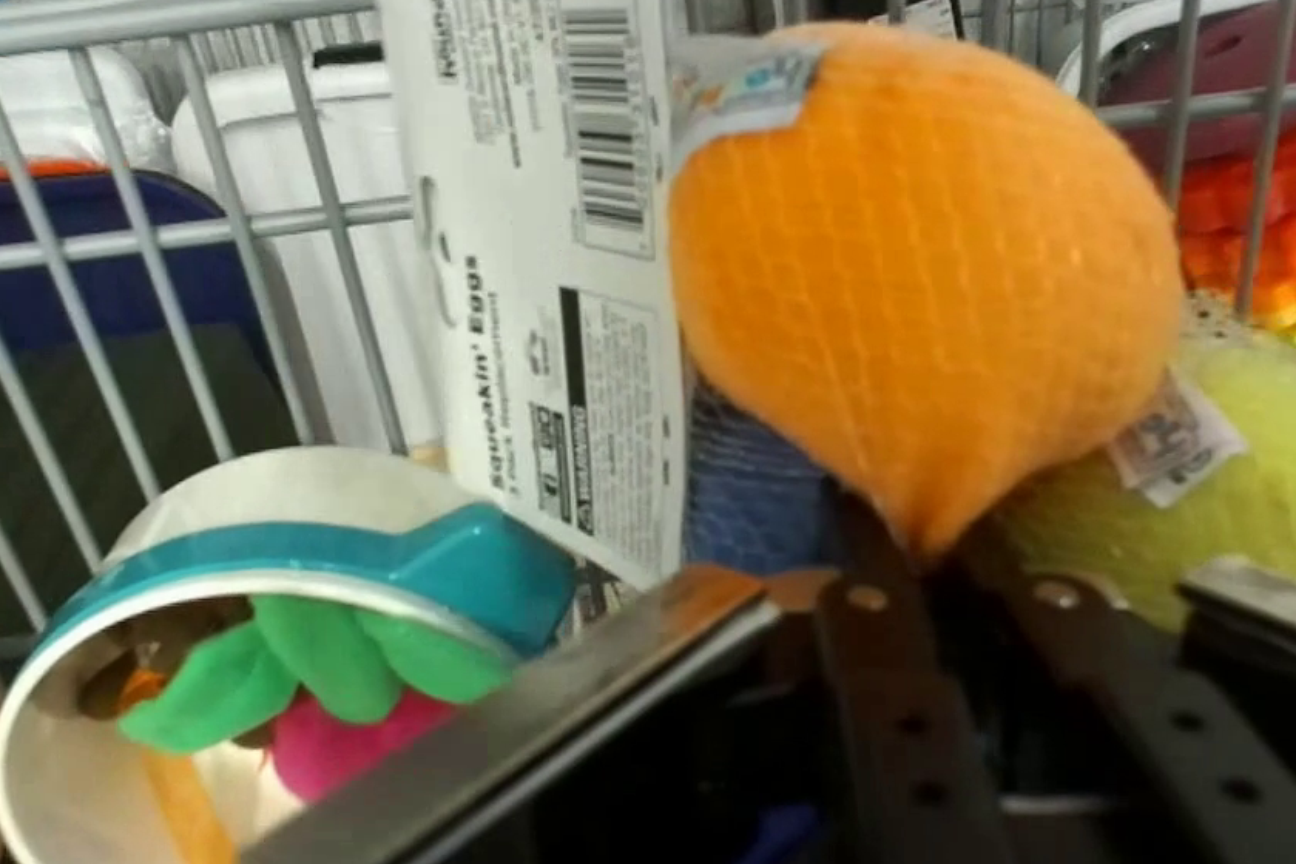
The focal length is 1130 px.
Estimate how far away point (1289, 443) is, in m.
0.153
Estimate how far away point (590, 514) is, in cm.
20.1
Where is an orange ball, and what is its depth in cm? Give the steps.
Location: (926, 239)
Opposite edges: (764, 133), (1117, 430)
Size in pixels = sqrt((1117 - 764)^2 + (430 - 133)^2) = 461 px
Real size: about 6.0 cm
Depth = focal length * real size / size in pixels = 1130 * 6.0 / 461 = 14.7 cm
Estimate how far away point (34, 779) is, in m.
0.253
